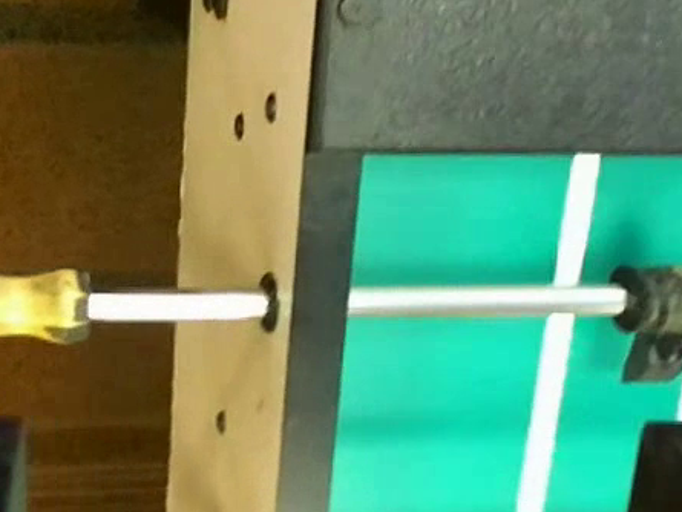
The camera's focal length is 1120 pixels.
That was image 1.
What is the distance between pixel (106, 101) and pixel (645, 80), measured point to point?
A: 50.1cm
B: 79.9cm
B: 79.9cm
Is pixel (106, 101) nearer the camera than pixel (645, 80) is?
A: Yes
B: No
B: No
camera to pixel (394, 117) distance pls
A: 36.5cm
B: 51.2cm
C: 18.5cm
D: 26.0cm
B: 51.2cm
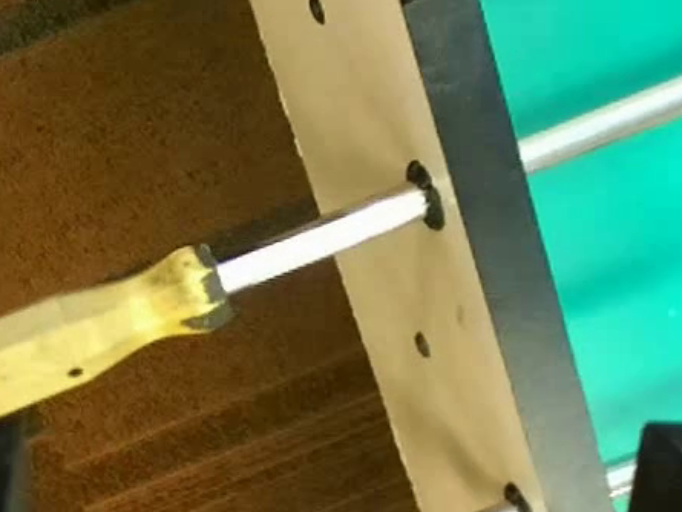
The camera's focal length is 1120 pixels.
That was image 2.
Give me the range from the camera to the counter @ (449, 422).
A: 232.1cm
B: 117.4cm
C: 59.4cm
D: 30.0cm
C: 59.4cm
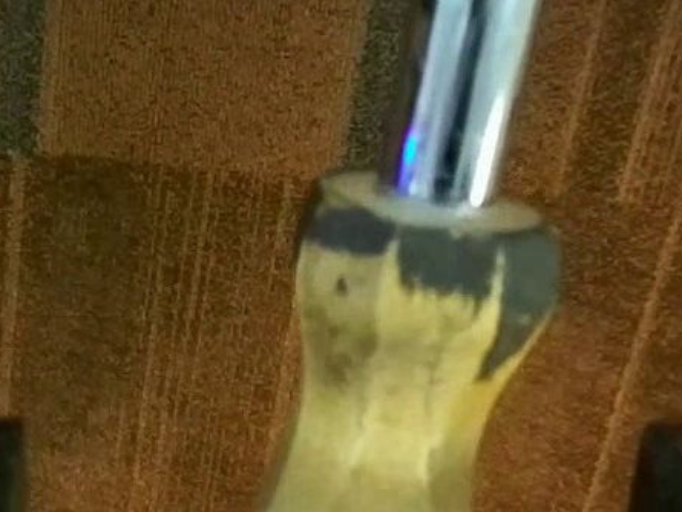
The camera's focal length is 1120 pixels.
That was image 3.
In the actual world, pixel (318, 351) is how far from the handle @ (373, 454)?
1.5cm
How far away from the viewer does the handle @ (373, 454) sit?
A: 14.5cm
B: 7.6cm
A: 14.5cm
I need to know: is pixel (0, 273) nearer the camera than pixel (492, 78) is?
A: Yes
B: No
B: No
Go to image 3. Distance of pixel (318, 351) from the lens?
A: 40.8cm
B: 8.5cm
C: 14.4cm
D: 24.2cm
C: 14.4cm
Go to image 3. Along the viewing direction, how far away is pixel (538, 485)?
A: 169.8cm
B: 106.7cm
B: 106.7cm
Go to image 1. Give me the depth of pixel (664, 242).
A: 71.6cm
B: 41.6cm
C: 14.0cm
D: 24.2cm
A: 71.6cm
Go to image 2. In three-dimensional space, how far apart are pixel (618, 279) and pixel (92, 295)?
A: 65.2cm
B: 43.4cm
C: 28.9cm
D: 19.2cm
C: 28.9cm
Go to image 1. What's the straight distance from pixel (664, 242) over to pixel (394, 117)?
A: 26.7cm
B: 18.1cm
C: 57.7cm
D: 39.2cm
A: 26.7cm
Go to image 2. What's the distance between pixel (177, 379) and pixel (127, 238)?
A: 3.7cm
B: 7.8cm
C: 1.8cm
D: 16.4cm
D: 16.4cm
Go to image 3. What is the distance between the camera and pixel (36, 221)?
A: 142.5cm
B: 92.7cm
B: 92.7cm
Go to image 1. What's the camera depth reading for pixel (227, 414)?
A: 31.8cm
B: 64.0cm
B: 64.0cm
